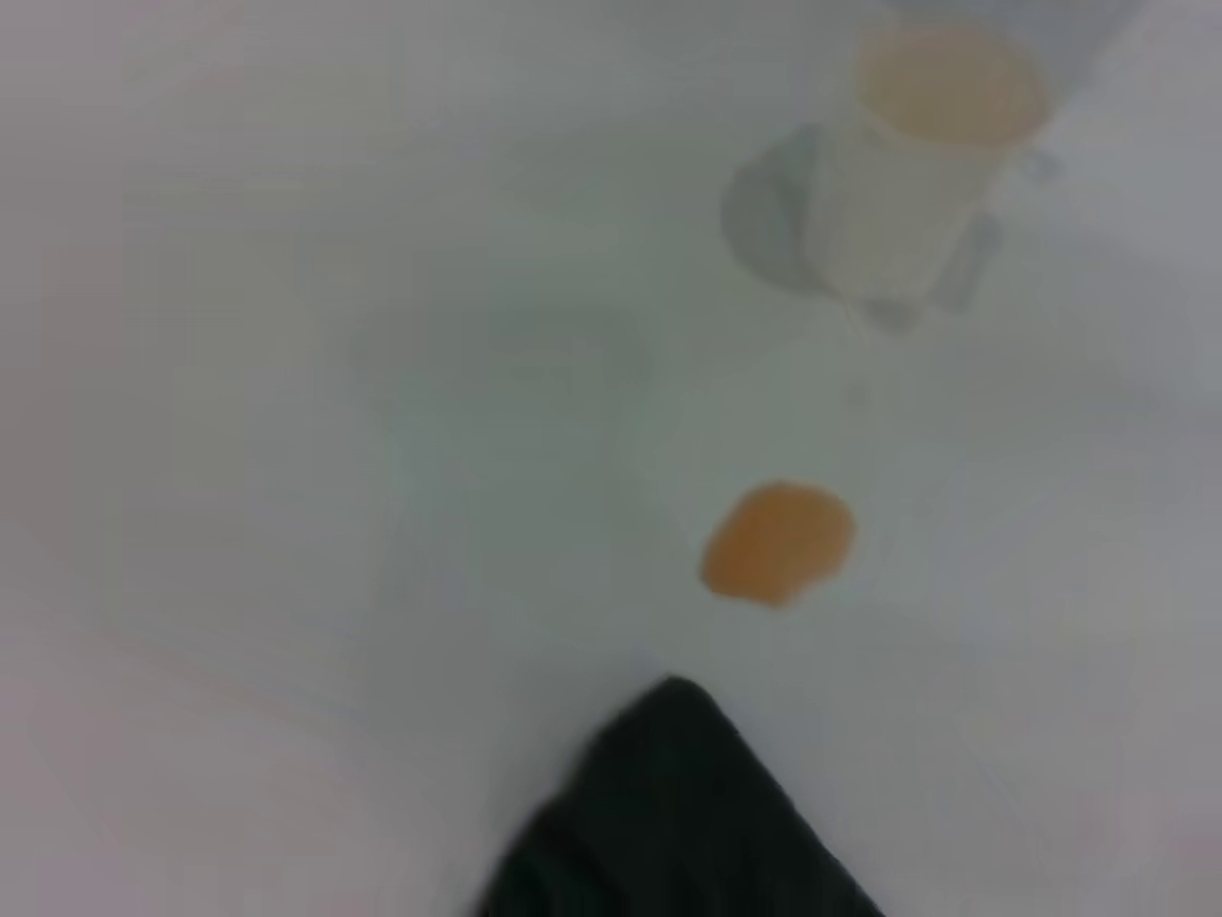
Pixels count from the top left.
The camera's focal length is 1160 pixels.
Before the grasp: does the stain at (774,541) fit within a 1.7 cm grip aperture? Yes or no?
no
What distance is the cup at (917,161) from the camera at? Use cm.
~36.3 cm
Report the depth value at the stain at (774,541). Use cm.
~36.6 cm
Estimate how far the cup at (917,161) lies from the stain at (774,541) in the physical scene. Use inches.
~5.0 in
